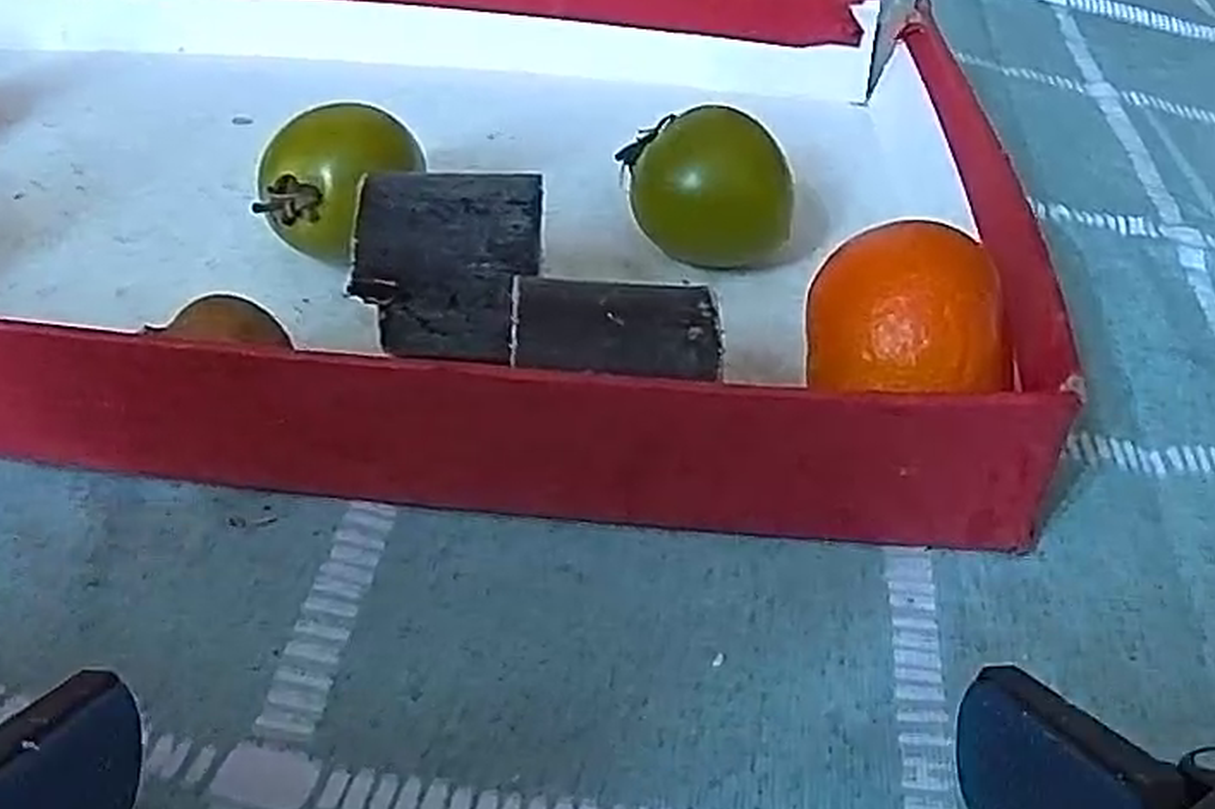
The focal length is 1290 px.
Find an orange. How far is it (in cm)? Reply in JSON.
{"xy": [903, 313], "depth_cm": 20.5}
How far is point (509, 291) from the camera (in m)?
0.227
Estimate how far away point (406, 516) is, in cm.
21.2
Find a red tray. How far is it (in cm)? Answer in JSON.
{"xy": [473, 437], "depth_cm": 19.9}
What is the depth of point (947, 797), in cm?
16.9
